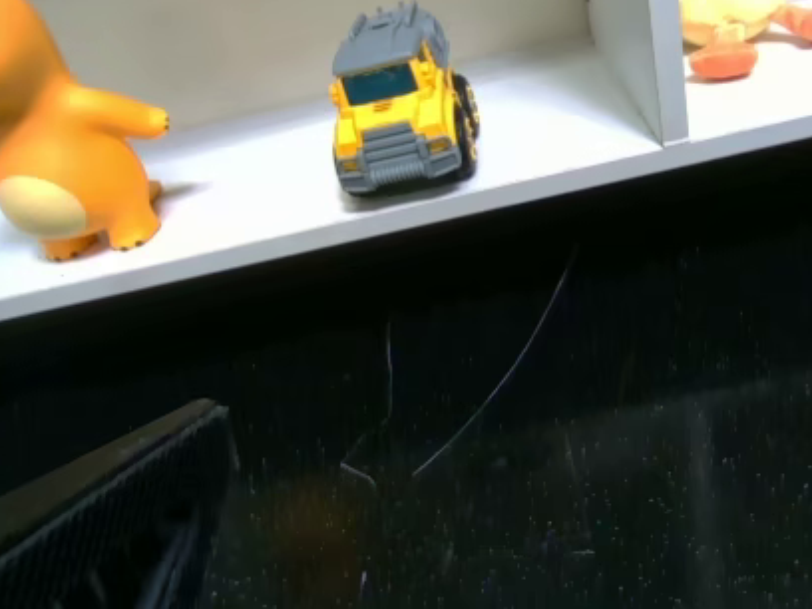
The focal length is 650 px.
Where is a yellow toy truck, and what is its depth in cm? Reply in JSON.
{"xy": [406, 130], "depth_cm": 28.1}
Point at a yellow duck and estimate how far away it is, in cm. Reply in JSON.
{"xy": [735, 2], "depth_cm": 33.6}
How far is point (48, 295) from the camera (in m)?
0.32
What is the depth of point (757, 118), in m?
0.29
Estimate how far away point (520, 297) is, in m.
0.38
